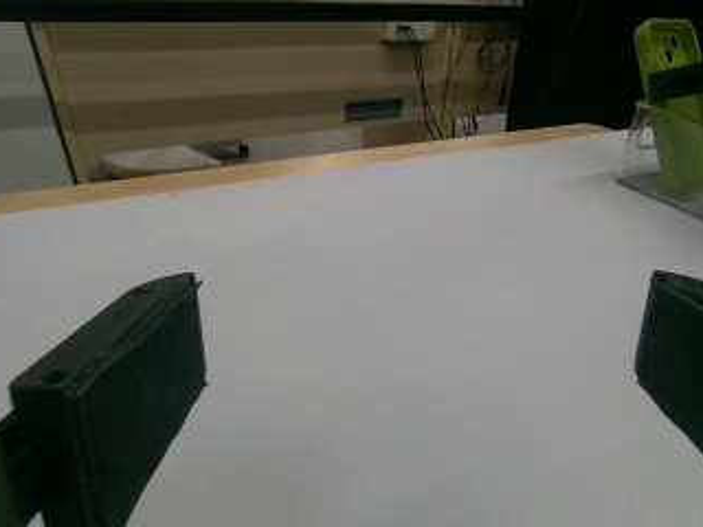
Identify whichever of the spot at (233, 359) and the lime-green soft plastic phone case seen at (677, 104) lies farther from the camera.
the lime-green soft plastic phone case seen at (677, 104)

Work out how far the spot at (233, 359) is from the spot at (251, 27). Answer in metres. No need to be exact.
roughly 1.29 m

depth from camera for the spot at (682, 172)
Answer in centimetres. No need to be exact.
roughly 38 cm

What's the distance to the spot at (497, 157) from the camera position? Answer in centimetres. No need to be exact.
roughly 50 cm

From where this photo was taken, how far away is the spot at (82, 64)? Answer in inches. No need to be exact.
roughly 47 in

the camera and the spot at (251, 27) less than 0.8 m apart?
no

